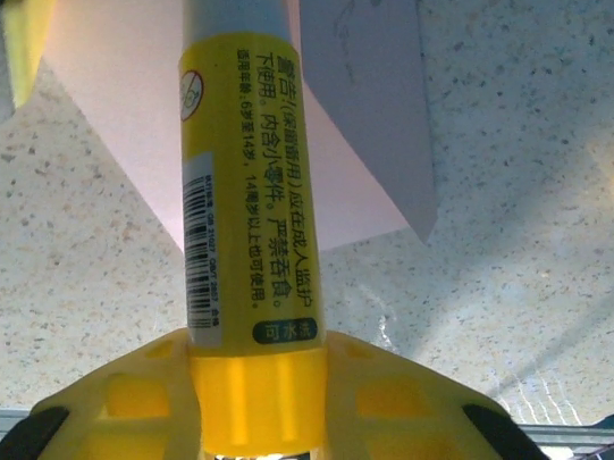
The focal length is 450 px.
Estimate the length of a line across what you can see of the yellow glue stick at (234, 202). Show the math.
Real span ≈ 2.3 cm
Edge pixels: (184, 205), (311, 198)
Span in pixels = sqrt((311 - 184)^2 + (205 - 198)^2) = 127 px
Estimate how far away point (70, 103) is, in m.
0.146
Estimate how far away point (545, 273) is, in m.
0.236
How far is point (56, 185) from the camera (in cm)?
17.0
